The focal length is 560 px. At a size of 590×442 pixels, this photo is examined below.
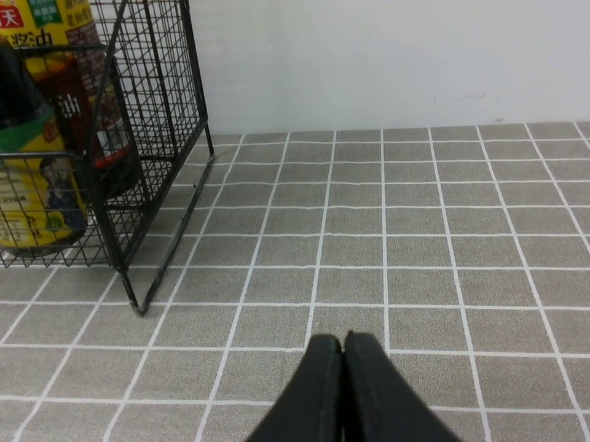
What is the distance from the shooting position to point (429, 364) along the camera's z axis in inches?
12.57

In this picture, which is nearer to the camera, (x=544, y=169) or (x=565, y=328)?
(x=565, y=328)

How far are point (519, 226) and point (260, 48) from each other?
30.1 centimetres

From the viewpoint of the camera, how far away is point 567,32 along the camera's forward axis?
518 mm

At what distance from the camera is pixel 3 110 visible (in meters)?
0.321

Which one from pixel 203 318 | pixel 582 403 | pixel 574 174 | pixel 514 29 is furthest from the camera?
pixel 514 29

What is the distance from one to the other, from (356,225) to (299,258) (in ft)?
0.193

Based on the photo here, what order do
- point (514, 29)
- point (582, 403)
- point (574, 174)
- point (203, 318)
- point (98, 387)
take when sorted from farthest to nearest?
point (514, 29) > point (574, 174) > point (203, 318) > point (98, 387) > point (582, 403)

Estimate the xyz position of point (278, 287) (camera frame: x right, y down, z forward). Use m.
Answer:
(-0.011, 0.047, 0.388)

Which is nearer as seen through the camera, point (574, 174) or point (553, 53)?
point (574, 174)

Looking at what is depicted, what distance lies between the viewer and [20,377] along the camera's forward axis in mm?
340

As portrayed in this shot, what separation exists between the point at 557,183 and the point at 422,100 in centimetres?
16.6

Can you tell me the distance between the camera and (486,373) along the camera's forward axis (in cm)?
31.0

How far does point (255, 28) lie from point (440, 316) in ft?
1.116

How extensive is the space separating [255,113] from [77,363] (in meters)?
0.334

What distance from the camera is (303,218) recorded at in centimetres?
45.7

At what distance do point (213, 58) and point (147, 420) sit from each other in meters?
0.376

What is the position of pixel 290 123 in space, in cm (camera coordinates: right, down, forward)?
(-0.5, -10.4, 59.9)

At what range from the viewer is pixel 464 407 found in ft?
0.960

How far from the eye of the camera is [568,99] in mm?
555

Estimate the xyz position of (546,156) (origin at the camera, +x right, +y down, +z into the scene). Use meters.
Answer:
(0.233, -0.060, 0.509)

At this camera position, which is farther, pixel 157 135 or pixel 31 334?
pixel 157 135

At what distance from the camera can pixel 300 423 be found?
80mm
